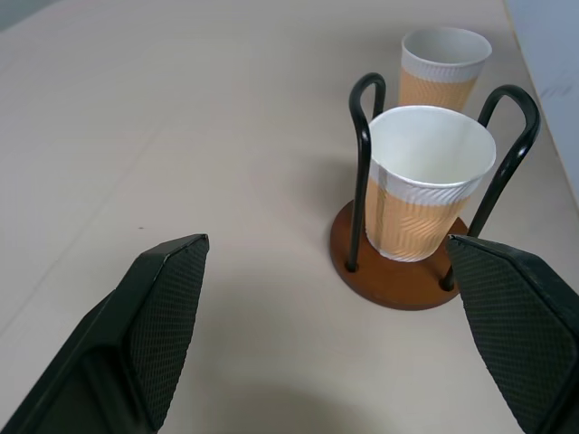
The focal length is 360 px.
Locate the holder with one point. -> column 390, row 281
